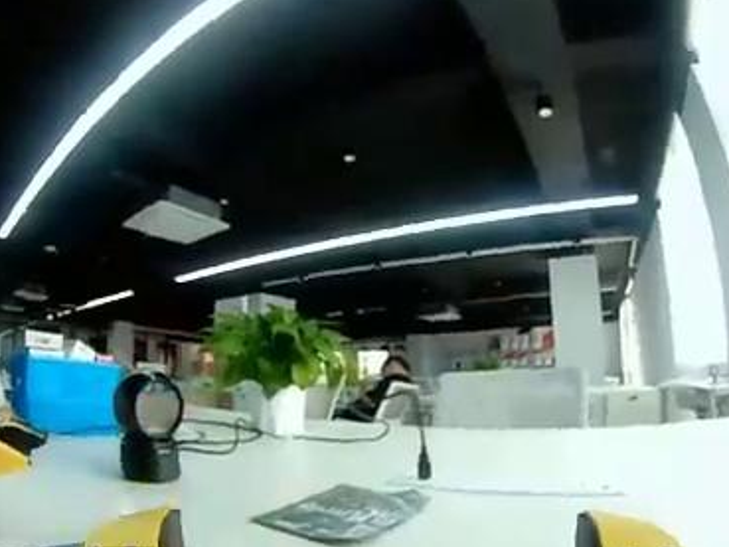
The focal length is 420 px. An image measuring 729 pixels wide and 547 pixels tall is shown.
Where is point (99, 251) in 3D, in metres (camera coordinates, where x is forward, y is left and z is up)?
(4.846, 3.583, 0.382)

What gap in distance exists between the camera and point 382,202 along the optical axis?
411.0cm

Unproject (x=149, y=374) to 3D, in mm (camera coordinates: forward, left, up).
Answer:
(460, 269, -117)

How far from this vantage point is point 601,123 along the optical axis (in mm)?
2706

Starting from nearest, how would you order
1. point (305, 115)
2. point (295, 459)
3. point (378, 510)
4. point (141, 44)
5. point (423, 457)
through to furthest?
point (378, 510)
point (423, 457)
point (295, 459)
point (141, 44)
point (305, 115)

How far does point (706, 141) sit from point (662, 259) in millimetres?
2031

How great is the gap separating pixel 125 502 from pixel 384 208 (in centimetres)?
399.6

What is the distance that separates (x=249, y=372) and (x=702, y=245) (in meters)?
2.96

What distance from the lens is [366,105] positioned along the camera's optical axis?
2821 millimetres

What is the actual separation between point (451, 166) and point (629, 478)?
3344 mm

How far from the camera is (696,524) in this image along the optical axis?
0.694 ft

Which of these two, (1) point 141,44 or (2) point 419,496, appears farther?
(1) point 141,44

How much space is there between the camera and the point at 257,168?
356.8 cm

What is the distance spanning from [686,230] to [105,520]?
3.66 m

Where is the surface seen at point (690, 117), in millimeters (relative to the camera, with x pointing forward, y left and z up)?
(1990, -2085, 1106)

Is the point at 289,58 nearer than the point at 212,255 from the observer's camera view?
Yes

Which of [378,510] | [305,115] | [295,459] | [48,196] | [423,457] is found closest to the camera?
[378,510]

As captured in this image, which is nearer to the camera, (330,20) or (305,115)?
(330,20)

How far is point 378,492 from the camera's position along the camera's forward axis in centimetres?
42.3

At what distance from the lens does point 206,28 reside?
2.08 m

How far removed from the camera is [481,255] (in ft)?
16.23

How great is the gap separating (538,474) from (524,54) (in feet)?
8.23

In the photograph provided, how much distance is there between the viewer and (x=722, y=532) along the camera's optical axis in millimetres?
182
